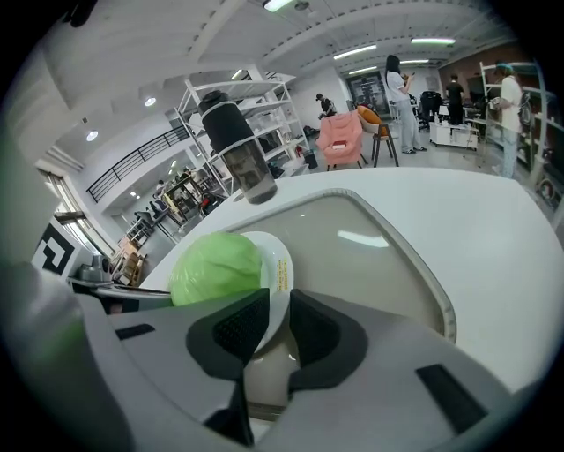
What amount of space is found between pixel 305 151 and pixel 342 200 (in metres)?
3.035

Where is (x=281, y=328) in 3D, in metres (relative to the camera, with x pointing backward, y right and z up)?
(-0.095, 0.000, -0.088)

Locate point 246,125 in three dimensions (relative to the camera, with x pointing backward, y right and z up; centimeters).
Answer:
(-22.6, -7.0, 19.5)

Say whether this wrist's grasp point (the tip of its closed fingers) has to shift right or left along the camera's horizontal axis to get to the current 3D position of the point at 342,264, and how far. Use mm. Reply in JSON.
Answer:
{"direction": "right", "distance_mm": 66}

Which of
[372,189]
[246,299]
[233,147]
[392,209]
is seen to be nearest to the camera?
[246,299]

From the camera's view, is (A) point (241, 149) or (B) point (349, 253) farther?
(A) point (241, 149)

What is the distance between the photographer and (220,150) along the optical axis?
23.6cm

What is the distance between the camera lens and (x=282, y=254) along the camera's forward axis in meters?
0.135

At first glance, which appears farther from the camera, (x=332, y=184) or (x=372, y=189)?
(x=332, y=184)

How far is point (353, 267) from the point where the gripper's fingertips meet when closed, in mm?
76

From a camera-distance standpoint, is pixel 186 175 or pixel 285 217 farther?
pixel 186 175

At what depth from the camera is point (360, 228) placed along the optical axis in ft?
0.460

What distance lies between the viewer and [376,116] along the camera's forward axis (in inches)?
47.93

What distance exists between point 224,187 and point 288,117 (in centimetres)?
207.5

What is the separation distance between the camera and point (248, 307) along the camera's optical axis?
0.258 ft

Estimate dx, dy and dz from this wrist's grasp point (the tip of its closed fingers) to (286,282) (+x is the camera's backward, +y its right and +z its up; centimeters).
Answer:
(-1.1, 1.2, -0.1)

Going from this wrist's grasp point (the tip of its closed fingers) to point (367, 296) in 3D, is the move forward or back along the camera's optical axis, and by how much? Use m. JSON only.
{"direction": "back", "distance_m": 0.019}

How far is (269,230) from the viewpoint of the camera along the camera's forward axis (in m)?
0.211

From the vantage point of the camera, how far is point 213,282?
101 mm

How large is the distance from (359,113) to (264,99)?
2224 mm

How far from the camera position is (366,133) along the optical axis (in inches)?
58.60

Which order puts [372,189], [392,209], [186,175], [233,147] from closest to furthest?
[392,209], [372,189], [233,147], [186,175]

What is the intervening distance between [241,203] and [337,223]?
28.6cm

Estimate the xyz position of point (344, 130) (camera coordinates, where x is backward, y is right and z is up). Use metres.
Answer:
(-1.627, 0.927, 1.379)

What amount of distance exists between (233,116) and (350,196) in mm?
254

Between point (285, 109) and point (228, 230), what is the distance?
3.225 m

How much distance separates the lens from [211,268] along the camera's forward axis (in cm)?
10.4
